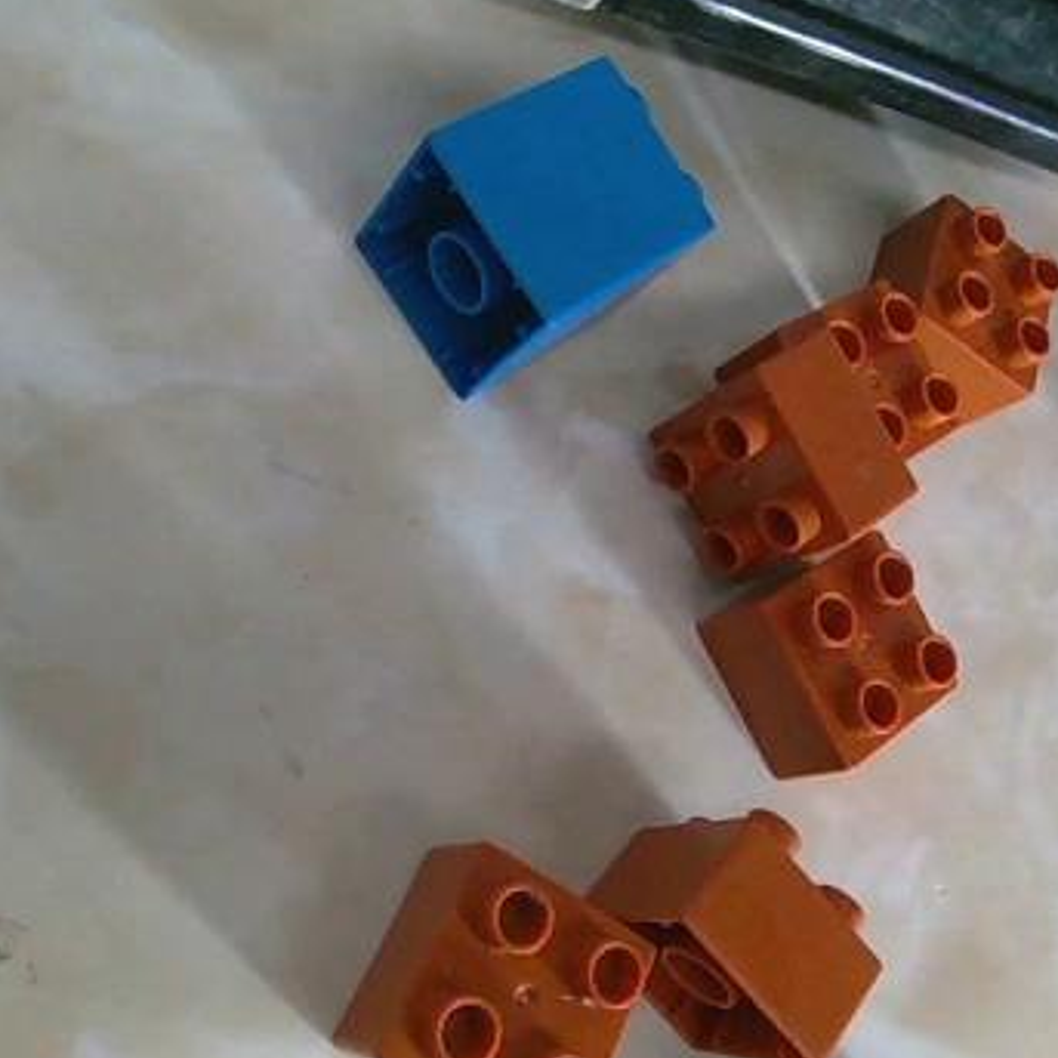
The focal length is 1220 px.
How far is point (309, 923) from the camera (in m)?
0.170
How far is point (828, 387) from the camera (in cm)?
19.5
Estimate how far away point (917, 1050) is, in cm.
21.6
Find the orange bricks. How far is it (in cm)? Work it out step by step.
Pixel: (504, 994)
Opposite edges: (389, 930), (618, 1051)
Span in the image = sqrt((618 - 389)^2 + (1051 - 930)^2) = 259 px
Real span ≈ 3.6 cm
Distance = focal length * real span / span in the image = 1220 * 3.6 / 259 = 17.0 cm
